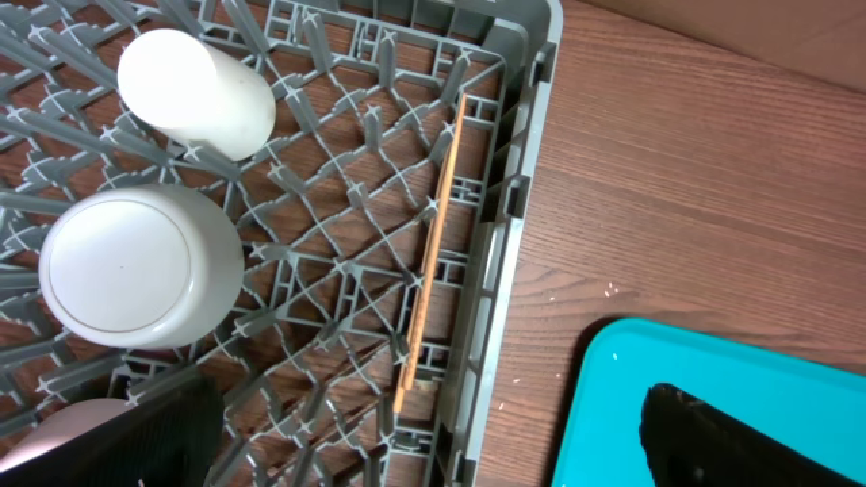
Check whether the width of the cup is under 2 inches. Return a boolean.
False
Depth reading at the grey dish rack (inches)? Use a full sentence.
The grey dish rack is at a depth of 11.8 inches.
